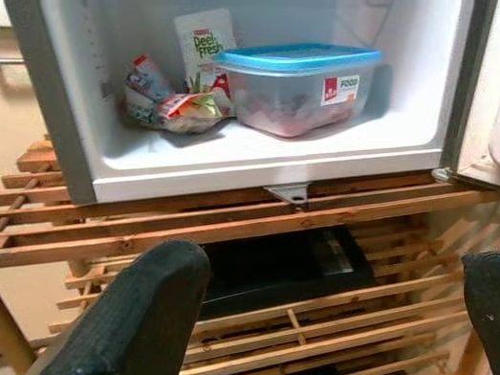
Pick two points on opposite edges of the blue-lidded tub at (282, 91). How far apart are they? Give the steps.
Real span ≈ 17.4 cm
Endpoints: (232, 95), (370, 85)
Span in the image = √((370 − 232)² + (95 − 85)²) = 138 px
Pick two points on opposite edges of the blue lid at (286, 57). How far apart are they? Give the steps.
Real span ≈ 19.2 cm
Endpoints: (219, 63), (379, 51)
Span in the image = √((379 − 219)² + (63 − 51)²) = 160 px
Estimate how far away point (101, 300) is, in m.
0.067
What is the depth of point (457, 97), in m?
0.393
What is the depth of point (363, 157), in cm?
43.0
